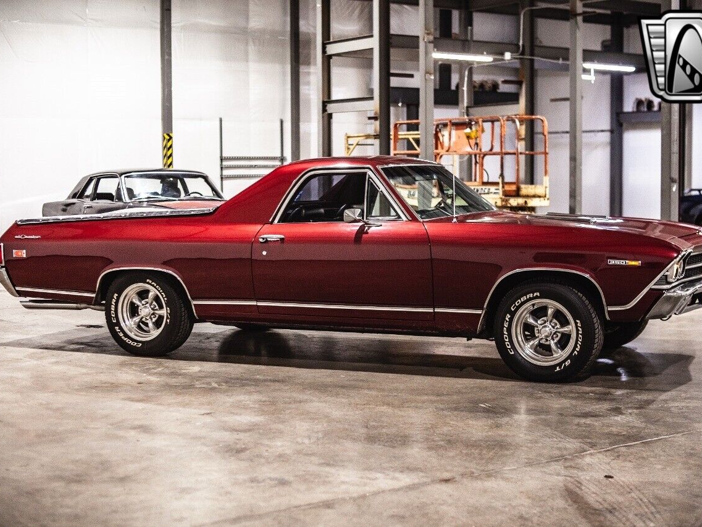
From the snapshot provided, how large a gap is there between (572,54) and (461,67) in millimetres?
10487

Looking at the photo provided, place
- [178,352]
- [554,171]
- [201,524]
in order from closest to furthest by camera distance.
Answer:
[201,524] < [178,352] < [554,171]

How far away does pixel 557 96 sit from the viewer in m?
31.9

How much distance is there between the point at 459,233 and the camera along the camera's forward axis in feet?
22.8

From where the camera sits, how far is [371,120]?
84.0 feet

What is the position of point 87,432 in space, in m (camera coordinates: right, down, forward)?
(-1.54, 0.99, 5.68)

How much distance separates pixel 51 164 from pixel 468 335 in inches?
641

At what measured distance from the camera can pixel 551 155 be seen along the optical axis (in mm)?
32206

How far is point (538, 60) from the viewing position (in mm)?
28417

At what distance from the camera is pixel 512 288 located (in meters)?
6.95

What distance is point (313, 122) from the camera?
81.1ft

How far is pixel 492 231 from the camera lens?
6904 millimetres

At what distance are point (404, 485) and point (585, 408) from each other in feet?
6.62

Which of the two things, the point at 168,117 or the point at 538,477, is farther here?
the point at 168,117

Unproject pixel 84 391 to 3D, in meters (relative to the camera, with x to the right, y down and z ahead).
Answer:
(-1.87, 0.90, 6.83)

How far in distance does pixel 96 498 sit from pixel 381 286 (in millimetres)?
3184

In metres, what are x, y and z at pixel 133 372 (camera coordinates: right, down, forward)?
(-1.69, 0.84, 7.52)

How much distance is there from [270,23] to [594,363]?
18.3 metres

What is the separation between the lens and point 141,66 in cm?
2241

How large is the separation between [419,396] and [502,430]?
3.38ft

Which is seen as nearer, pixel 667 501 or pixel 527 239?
pixel 667 501

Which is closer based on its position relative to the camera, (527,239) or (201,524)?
(201,524)

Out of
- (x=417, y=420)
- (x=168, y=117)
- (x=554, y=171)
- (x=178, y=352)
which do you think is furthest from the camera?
(x=554, y=171)
